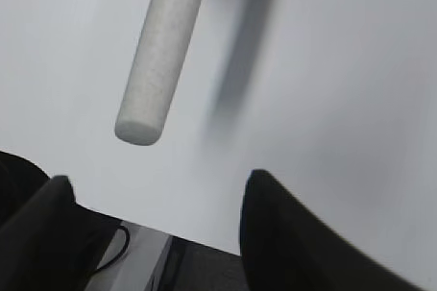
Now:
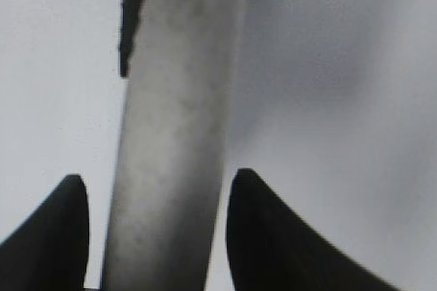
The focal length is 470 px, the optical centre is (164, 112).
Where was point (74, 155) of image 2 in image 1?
[115, 91]
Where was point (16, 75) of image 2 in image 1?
[90, 25]
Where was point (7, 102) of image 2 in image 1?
[78, 44]
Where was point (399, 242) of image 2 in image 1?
[348, 205]
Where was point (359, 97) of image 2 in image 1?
[322, 75]
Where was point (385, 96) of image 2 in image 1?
[340, 76]
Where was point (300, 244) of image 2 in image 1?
on the gripper
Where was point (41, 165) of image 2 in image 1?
[90, 96]
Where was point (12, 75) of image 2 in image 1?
[87, 24]
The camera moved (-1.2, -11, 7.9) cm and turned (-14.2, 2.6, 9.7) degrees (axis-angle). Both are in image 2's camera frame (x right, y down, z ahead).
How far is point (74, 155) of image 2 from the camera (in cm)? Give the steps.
Match in image 1: (115, 91)
Lens distortion: small
Without the rotation = (115, 91) rotated by (14.2, -2.6, -9.7) degrees = (78, -18)
Disparity in y = -18 - 155 = -173 px
Pixels from centre = -18 - 112 = -130 px
Depth = (focal length * move down - pixels from centre * move ahead) / disparity = (470 * (-11) - (-130) * 7.9) / (-173) = (-5170 - (-1027)) / (-173) = -4143 / (-173) = 23.9 cm
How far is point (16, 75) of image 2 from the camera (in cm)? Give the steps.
Match in image 1: (90, 25)
Lens distortion: small
Without the rotation = (90, 25) rotated by (14.2, -2.6, -9.7) degrees = (36, -87)
Disparity in y = -87 - 75 = -162 px
Pixels from centre = -87 - 112 = -199 px
Depth = (focal length * move down - pixels from centre * move ahead) / disparity = (470 * (-11) - (-199) * 7.9) / (-162) = (-5170 - (-1572.1)) / (-162) = -3597.9 / (-162) = 22.2 cm
